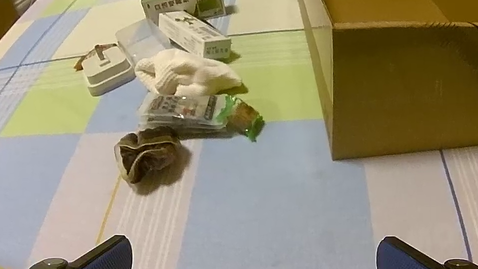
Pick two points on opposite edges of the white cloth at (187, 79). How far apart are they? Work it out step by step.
Actual span ≈ 4.5 cm
Edges: (186, 96), (189, 53)
Apparent span = √((189 - 186)² + (96 - 53)²) = 43 px
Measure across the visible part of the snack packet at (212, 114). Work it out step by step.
Actual span ≈ 12.7 cm
Edges: (140, 107), (263, 120)
Apparent span = √((263 - 140)² + (120 - 107)²) = 124 px
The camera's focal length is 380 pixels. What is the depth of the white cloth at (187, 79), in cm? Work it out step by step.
Depth = focal length × actual span / apparent span = 380 × 4.5 / 43 = 39.8 cm
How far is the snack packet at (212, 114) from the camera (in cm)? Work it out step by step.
Depth = focal length × actual span / apparent span = 380 × 12.7 / 124 = 38.9 cm
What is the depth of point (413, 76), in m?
0.256
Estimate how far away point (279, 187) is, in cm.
31.6
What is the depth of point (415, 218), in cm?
27.6
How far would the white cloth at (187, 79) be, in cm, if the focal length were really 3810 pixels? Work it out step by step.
Depth = focal length × actual span / apparent span = 3810 × 4.5 / 43 = 398.7 cm
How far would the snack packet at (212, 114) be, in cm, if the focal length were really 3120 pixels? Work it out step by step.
Depth = focal length × actual span / apparent span = 3120 × 12.7 / 124 = 319.5 cm
